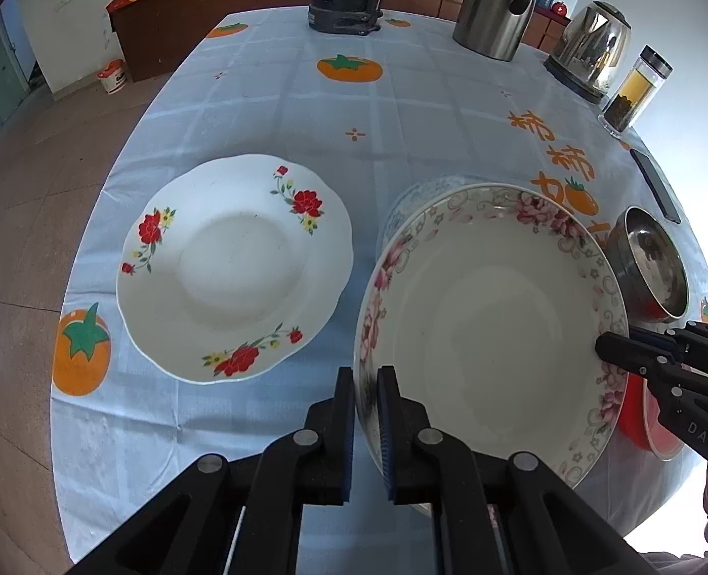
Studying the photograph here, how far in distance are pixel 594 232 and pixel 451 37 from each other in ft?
1.605

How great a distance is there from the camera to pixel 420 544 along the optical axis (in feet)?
0.510

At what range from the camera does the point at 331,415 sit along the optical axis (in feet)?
0.300

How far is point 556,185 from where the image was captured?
0.295m

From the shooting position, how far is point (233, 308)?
0.692 feet

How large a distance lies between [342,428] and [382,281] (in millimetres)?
64

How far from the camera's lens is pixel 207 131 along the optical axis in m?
0.288

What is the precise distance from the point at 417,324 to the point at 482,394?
0.175 ft

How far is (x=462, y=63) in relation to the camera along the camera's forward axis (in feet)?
1.312

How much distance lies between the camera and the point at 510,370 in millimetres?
152

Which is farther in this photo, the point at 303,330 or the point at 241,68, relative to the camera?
the point at 241,68

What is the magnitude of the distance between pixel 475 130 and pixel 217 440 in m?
0.398

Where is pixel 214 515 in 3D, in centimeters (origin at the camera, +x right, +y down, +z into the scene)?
(-3.2, 5.0, 5.1)

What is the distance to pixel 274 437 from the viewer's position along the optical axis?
18.2 cm

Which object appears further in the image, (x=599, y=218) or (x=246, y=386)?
(x=599, y=218)

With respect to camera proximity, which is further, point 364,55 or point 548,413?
point 364,55

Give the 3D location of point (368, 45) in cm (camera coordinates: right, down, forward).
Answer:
(2.0, -39.4, 39.4)
